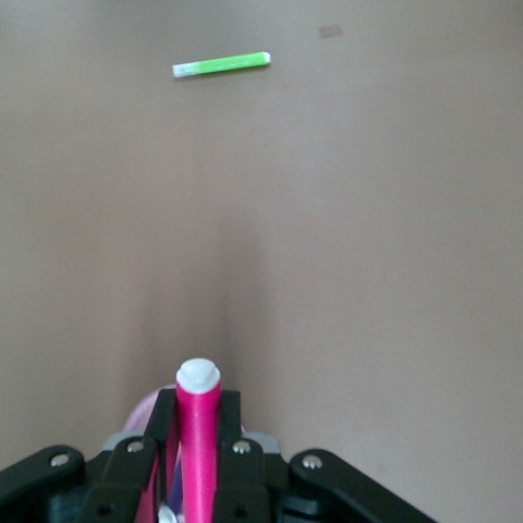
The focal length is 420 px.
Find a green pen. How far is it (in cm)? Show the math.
Position in the image: (256, 59)
Endpoints: (174, 71), (270, 57)
Span in the image = √((270 - 174)² + (71 - 57)²) = 97 px
Real span ≈ 13.3 cm
Depth = focal length · real span / span in the image = 420 · 13.3 / 97 = 57.6 cm
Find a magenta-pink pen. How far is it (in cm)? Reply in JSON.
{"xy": [198, 386], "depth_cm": 14.1}
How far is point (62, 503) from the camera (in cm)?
10.4
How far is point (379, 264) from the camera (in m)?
0.437
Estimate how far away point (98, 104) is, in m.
0.582
